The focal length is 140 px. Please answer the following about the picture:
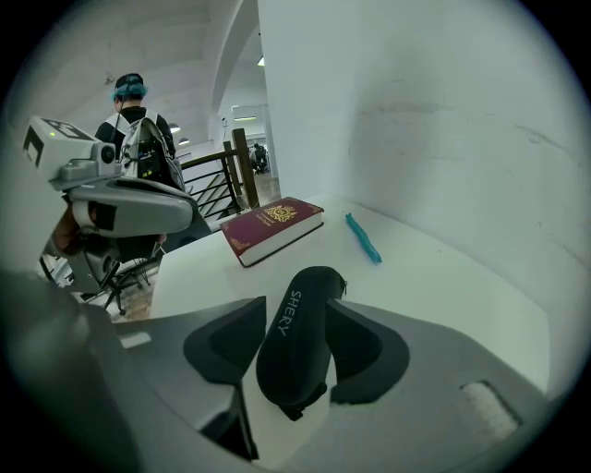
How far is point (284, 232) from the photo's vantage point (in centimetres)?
27.6

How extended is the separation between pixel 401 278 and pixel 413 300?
42mm

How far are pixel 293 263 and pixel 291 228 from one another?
73 millimetres

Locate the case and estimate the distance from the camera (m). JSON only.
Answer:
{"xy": [296, 346], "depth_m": 0.096}

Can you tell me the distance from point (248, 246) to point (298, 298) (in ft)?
0.46

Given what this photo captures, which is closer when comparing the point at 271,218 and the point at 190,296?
the point at 190,296

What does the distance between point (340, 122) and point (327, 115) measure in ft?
0.21

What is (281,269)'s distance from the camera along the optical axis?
24.5 centimetres

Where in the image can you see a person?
(130, 90)

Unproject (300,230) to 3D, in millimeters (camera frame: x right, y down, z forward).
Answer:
(9, -6, 305)

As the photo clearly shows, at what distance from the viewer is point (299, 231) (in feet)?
1.00

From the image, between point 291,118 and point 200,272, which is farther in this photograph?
point 291,118

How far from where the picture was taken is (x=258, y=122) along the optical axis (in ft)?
11.84

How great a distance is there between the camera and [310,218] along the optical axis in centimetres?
30.7

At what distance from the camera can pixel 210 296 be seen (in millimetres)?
207

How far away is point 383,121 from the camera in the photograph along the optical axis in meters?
0.25

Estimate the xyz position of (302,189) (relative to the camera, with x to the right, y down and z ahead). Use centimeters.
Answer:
(3.1, -21.6, 67.5)

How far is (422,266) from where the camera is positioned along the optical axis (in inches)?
7.84

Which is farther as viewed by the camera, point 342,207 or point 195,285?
point 342,207
